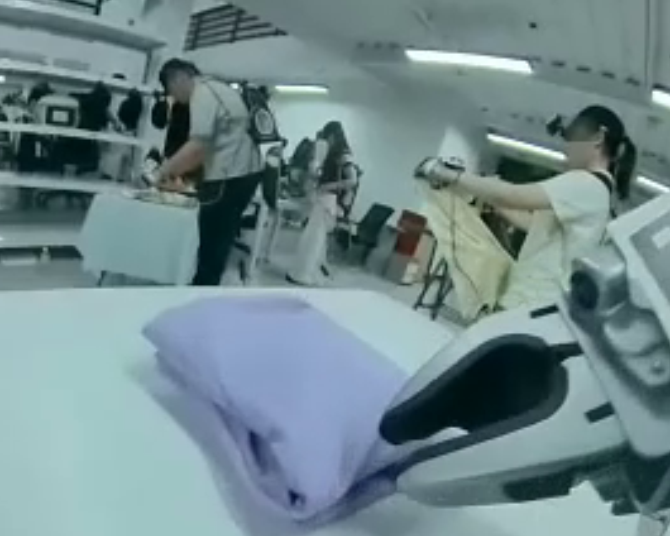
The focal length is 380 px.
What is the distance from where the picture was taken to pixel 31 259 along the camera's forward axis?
2.449 metres

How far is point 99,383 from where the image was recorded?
0.868 feet

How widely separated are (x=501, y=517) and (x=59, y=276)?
2.913m

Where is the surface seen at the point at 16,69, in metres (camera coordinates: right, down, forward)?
(-2.067, -1.511, 2.068)

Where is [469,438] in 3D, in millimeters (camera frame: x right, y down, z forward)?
(59, 70, 150)

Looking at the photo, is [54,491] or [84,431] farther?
[84,431]

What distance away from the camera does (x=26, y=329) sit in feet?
0.991

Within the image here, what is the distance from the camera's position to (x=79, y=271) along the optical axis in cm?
247.3

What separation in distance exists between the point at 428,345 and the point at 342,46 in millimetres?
5088

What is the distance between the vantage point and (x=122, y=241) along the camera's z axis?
2119mm

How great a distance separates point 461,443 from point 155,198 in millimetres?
2525

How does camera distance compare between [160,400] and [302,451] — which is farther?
[160,400]

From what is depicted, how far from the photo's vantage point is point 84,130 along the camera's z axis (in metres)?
2.622

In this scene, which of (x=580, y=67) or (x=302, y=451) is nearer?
(x=302, y=451)

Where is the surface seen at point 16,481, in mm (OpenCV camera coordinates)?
(-182, 113, 148)

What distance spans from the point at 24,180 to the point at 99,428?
3.031 metres

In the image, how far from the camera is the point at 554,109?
4.737 m

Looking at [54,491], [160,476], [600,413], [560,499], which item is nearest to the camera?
[600,413]

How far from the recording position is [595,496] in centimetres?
31.8

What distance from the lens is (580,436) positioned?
0.125m

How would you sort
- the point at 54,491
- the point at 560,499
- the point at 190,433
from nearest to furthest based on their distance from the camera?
the point at 54,491 < the point at 190,433 < the point at 560,499

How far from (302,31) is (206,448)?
501.2cm

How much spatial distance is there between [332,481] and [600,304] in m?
0.166
